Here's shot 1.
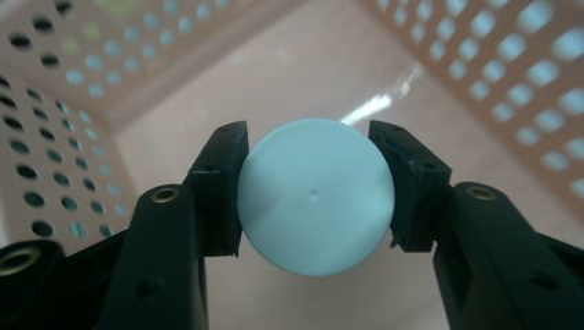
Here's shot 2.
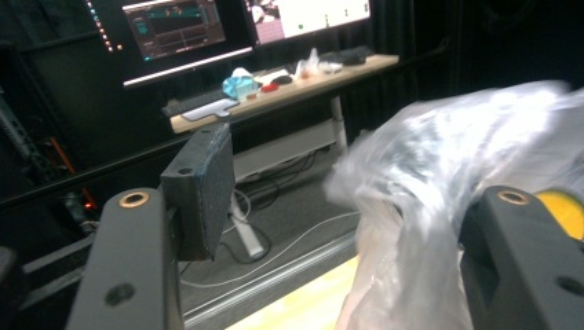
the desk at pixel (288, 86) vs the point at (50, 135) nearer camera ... The desk at pixel (288, 86)
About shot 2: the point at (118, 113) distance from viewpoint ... 1.55 meters
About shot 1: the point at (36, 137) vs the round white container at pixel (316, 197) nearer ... The round white container at pixel (316, 197)
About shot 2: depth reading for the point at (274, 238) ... 1.57 meters
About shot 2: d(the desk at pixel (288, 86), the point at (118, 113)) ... 0.94 meters
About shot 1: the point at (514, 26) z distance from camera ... 0.12 meters
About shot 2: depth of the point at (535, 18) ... 1.06 meters
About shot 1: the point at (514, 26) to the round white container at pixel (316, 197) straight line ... 0.11 meters
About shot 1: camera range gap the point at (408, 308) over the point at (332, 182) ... 0.06 meters
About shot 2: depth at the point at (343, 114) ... 2.25 meters
